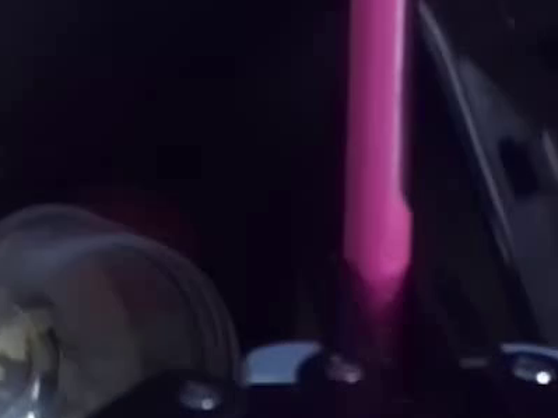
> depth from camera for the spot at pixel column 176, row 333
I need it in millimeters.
266 mm
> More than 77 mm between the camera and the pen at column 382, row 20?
Yes
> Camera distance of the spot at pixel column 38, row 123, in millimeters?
235 mm
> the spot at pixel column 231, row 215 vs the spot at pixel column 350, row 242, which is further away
The spot at pixel column 231, row 215
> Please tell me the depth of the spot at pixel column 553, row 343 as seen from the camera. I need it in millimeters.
183 mm
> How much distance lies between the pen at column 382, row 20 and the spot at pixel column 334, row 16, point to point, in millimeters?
58 mm
